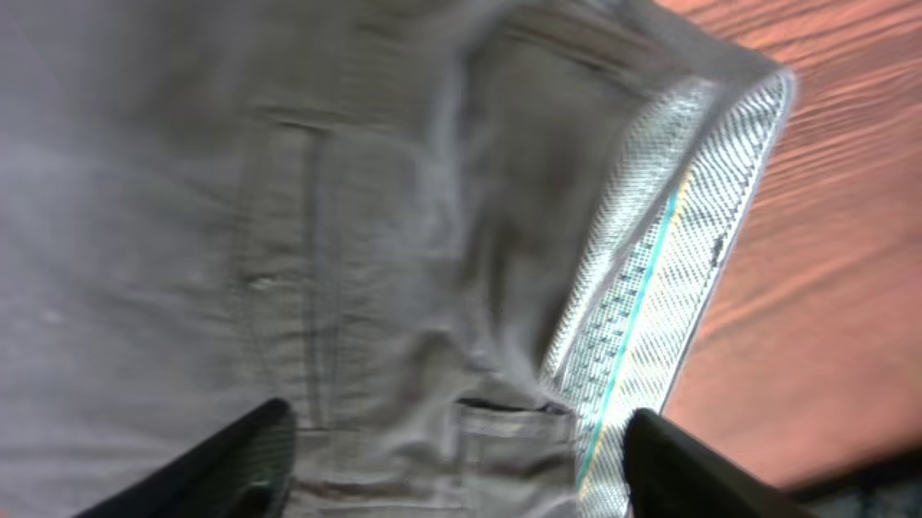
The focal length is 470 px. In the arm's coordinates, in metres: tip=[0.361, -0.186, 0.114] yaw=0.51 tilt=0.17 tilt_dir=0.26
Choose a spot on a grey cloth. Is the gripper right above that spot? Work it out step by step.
Grey cloth: at (314, 177)
Spot straight below the gripper: (416, 207)
Gap right in the picture ≈ -0.041 m
Gap up in the picture ≈ 0.014 m
Picture right, in the arm's axes = (cos(yaw), sin(yaw)) = (cos(0.51), sin(0.51)) = (0.873, 0.488)
Picture up, in the arm's axes = (-sin(yaw), cos(yaw)) = (-0.488, 0.873)
Move = gap right × picture right + gap up × picture up = -0.041 × (0.873, 0.488) + 0.014 × (-0.488, 0.873) = (-0.043, -0.008) m
Goal = tip + move = (0.361, -0.186) + (-0.043, -0.008) = (0.318, -0.194) m
Length of the move = √((-0.043)² + (-0.008)²) = 0.044 m
Lined up (within 0.02 m)? 0.044 ≥ 0.02, so no
